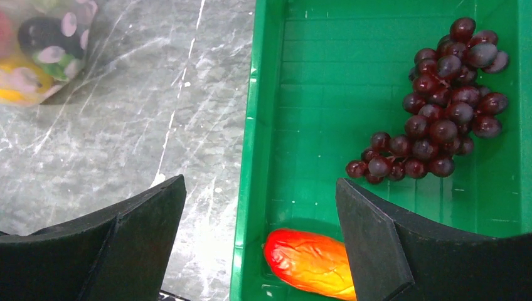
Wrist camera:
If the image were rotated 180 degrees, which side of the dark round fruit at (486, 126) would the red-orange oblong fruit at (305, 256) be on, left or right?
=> Right.
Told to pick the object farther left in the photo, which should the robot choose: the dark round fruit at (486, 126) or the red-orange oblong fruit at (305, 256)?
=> The red-orange oblong fruit.
